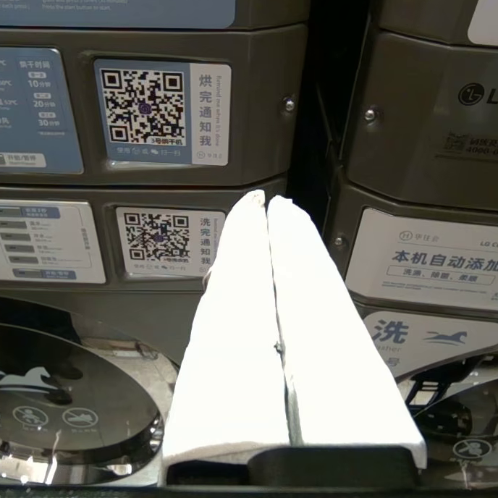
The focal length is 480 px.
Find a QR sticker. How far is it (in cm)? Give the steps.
Position in the image: (143, 93)
Edge pixels: (105, 107), (185, 107)
Size in pixels = 185 - 105 = 80 px
Physical size ≈ 6.1 cm
Distance = focal length · physical size / size in pixels = 480 · 6.1 / 80 = 36.6 cm
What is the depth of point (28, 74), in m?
0.340
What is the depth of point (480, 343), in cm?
50.9
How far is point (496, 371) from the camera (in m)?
0.554
